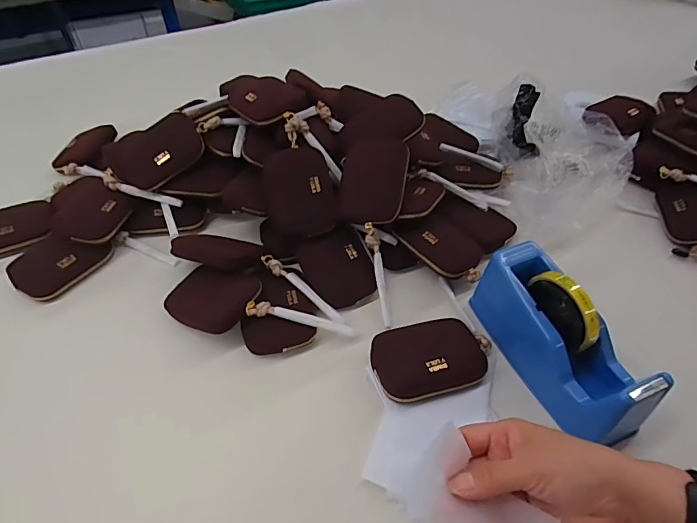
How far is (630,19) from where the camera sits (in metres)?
1.341

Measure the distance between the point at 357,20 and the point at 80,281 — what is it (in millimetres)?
1281

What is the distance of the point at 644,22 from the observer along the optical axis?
1.294 m

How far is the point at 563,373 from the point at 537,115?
50.1 cm

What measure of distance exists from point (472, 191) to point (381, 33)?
109.8 centimetres

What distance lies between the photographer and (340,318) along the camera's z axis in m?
0.523

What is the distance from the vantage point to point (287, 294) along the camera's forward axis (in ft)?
1.737

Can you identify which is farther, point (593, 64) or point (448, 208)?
point (593, 64)

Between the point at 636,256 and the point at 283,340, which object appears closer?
the point at 283,340

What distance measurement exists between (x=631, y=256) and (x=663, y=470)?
1.332 ft

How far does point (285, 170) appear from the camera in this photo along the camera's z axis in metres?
0.573

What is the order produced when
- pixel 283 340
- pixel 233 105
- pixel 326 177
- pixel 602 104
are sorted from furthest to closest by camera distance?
pixel 602 104
pixel 233 105
pixel 326 177
pixel 283 340

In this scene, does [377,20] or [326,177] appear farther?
[377,20]

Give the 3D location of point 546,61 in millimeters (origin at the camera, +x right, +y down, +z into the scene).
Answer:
(687, -693, 1534)

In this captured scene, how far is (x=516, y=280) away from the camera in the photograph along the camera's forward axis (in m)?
0.465

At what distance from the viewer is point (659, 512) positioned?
0.267 meters

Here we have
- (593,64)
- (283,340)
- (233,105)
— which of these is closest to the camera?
(283,340)

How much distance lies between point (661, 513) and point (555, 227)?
0.393 metres

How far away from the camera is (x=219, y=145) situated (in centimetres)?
62.0

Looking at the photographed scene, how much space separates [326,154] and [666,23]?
1.221 metres

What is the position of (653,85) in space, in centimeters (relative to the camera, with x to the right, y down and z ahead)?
(88.3, -50.8, 127.7)

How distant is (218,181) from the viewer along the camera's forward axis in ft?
2.038

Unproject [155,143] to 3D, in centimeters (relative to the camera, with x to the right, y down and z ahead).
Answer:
(-27.5, -16.8, 62.9)
